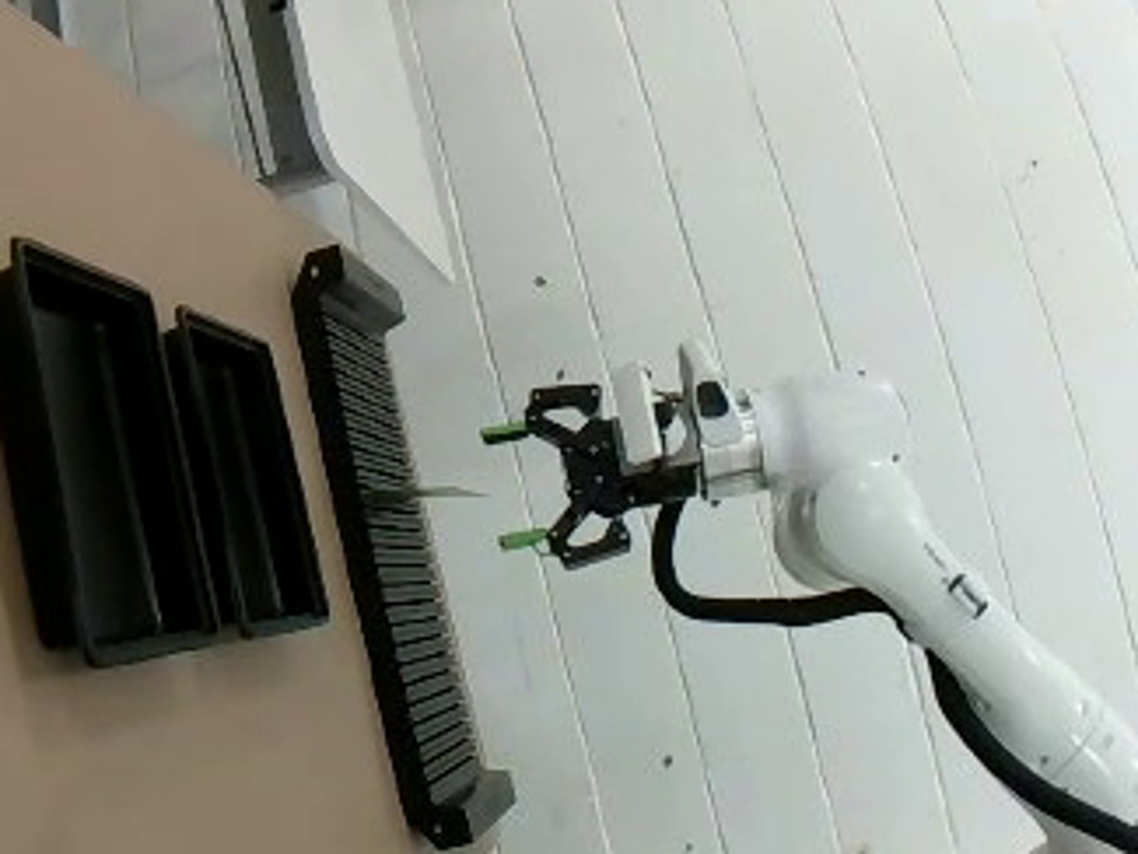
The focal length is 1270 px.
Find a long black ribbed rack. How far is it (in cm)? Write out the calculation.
Position in the image: (341, 302)
Edges: (329, 248), (468, 841)
Apparent size = sqrt((468 - 329)^2 + (841 - 248)^2) = 609 px
Physical size: about 47.0 cm
Depth = focal length * physical size / apparent size = 1270 * 47.0 / 609 = 98.0 cm
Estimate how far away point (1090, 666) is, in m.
1.950
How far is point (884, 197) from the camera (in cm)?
206.6
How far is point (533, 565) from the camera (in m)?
2.135
